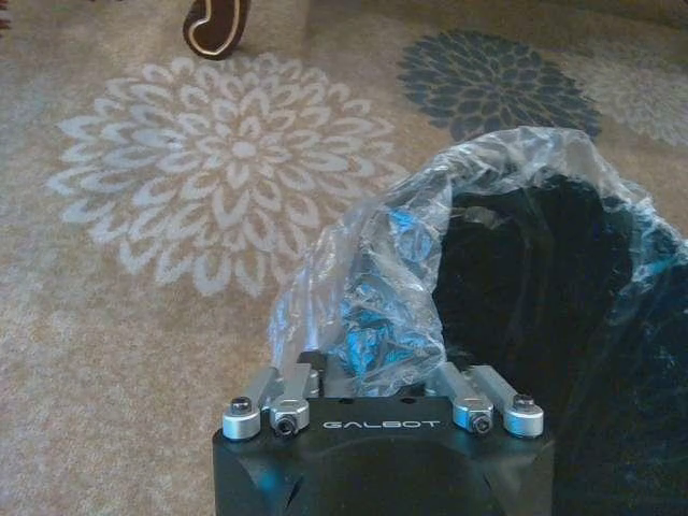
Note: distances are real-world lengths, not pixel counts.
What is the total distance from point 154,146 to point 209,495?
0.420 meters

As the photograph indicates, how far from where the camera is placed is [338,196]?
0.560 meters

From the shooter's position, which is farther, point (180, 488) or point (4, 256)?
point (4, 256)

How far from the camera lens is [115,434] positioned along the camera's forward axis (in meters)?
0.370

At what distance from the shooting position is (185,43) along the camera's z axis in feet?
2.201

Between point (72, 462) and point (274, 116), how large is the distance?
0.482 m

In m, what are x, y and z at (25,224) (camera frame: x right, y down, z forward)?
(-0.351, -0.044, 0.460)

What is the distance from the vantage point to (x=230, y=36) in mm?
635

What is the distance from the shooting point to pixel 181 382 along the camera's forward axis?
403 mm

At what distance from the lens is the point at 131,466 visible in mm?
360

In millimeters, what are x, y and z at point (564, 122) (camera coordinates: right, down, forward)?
(386, -251, 744)

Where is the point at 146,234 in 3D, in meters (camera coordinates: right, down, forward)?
(-0.226, -0.033, 0.479)

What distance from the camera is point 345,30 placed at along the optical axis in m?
0.770

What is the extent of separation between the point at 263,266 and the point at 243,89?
312 millimetres

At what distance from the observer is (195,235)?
0.490 meters

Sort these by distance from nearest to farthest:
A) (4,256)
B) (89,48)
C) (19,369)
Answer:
(19,369)
(4,256)
(89,48)

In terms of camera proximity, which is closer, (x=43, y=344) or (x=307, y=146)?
(x=43, y=344)

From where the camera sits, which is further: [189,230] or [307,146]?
[307,146]

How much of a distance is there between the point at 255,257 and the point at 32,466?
0.894ft

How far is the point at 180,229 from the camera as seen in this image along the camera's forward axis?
0.491m

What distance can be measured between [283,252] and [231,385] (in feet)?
0.536

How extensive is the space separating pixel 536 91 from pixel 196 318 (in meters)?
0.715

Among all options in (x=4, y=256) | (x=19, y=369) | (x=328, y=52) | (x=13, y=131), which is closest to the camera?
(x=19, y=369)
